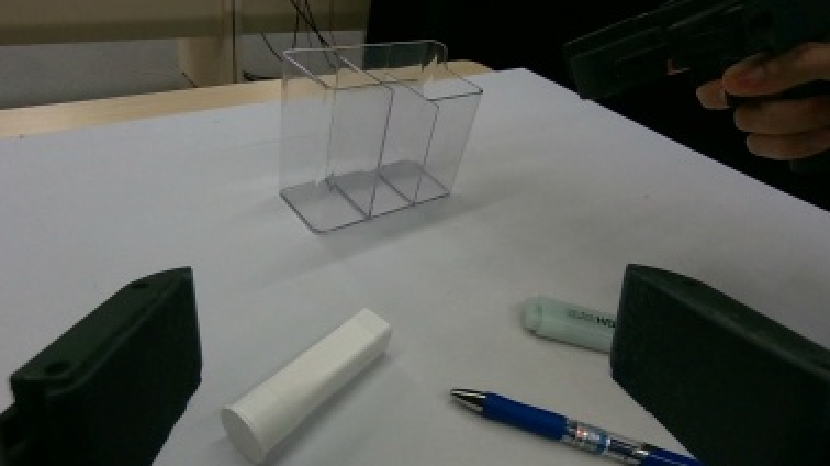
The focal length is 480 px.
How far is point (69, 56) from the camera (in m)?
2.112
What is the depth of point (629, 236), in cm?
37.7
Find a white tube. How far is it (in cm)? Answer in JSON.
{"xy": [271, 412], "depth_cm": 19.3}
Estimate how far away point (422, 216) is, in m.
0.355
